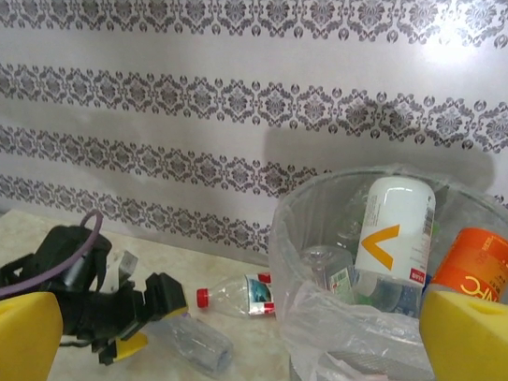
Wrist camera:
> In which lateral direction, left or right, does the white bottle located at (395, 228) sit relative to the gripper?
The answer is right.
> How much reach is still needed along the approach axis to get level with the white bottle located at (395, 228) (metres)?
The white bottle located at (395, 228): 0.227 metres.
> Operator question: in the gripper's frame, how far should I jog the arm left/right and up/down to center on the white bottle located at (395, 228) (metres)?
The in-plane displacement from the gripper axis to the white bottle located at (395, 228) amounts to 0.152 metres right and 0.132 metres down.
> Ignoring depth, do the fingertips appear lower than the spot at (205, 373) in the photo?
No.
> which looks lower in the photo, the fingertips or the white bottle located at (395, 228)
In the photo, the fingertips appear lower than the white bottle located at (395, 228).
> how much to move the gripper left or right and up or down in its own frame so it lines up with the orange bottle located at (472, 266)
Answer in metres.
It's 0.227 metres right and 0.164 metres down in the gripper's frame.
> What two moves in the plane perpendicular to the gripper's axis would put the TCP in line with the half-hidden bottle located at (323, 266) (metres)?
Shift 0.089 metres right and 0.184 metres down.
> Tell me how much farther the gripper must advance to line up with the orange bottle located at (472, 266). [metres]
Approximately 0.209 metres.
